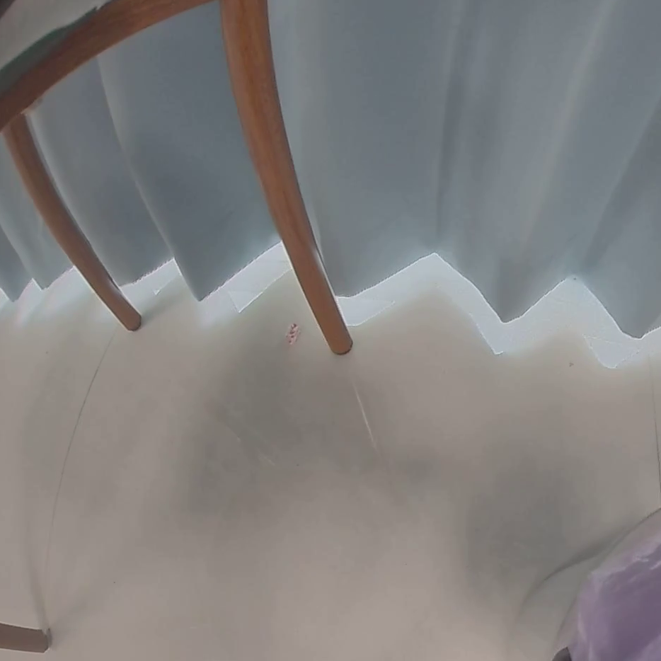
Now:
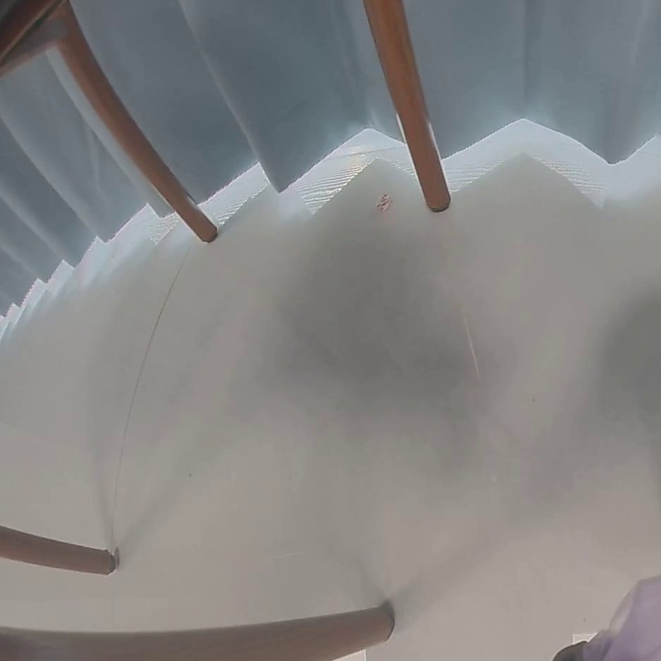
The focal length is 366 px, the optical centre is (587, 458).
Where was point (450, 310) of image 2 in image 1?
[342, 466]
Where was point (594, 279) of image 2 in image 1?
[474, 441]
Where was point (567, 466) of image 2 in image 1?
[433, 623]
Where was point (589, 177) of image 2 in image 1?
[484, 327]
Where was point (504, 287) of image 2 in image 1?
[392, 446]
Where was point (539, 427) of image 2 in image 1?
[411, 588]
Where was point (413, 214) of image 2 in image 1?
[320, 351]
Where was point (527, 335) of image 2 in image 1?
[407, 499]
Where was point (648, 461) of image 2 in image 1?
[502, 619]
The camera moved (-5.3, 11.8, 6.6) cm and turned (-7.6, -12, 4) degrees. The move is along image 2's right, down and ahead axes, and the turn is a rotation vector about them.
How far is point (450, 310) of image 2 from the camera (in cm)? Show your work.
Match in image 1: (342, 466)
Lens distortion: too large to triangulate
Depth by eye ≈ 32.6 cm
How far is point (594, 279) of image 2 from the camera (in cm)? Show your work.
Match in image 1: (474, 441)
Lens distortion: too large to triangulate
Depth by eye ≈ 36.0 cm
